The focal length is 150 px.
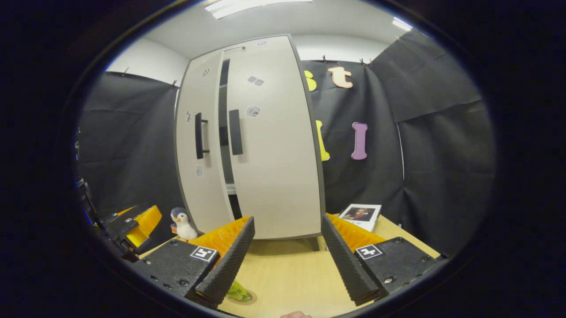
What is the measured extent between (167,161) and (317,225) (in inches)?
31.06

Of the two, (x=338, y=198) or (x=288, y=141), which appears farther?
(x=338, y=198)

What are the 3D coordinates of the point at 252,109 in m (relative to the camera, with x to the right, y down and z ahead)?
(-0.090, -0.172, 0.373)

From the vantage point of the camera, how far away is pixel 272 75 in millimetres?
370

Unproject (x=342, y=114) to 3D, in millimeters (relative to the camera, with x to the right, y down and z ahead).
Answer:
(390, -369, 845)

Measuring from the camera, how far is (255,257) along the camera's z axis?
0.457 m

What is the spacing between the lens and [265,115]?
1.233ft

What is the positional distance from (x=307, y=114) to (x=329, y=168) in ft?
1.848

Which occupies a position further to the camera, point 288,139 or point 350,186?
point 350,186

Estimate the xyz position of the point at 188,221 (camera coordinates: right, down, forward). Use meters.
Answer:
(-0.427, 0.299, 0.476)

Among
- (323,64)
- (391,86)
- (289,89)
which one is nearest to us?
(289,89)

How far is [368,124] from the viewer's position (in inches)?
32.80

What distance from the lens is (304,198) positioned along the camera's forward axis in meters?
0.404

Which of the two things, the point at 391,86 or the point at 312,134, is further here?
the point at 391,86

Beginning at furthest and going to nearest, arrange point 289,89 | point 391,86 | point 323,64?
point 323,64 > point 391,86 > point 289,89

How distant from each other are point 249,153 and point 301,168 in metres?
0.152

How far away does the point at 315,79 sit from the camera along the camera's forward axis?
0.893 meters

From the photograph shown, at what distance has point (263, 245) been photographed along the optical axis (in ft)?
1.814

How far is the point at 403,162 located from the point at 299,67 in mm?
962

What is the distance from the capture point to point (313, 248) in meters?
0.474

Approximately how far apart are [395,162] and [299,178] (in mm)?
856

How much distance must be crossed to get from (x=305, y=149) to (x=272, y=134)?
0.104 meters

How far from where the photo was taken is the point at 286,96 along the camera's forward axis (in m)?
0.375
